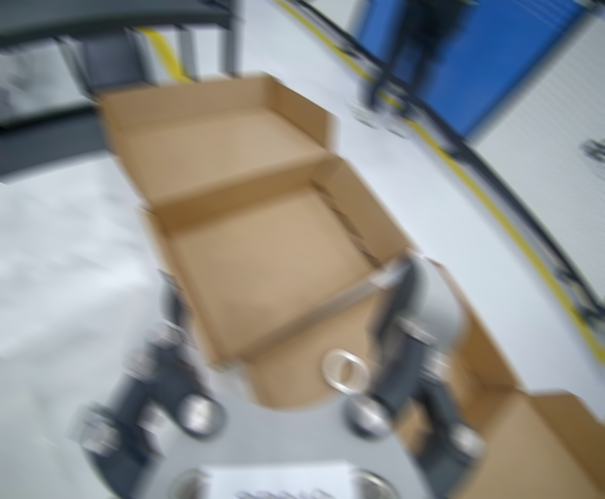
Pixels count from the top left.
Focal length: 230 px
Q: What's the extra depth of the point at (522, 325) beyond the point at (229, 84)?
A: 70.9 centimetres
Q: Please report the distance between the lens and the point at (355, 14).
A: 181.7 centimetres
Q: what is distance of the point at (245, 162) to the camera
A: 34.7 centimetres
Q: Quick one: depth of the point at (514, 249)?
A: 135.9 centimetres
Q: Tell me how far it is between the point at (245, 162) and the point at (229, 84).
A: 20.1 centimetres
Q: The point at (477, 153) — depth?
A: 146.9 centimetres
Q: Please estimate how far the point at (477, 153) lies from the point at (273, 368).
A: 189.3 centimetres
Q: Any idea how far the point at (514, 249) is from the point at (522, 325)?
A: 49.5 centimetres
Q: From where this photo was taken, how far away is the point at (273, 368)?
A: 28.9 centimetres
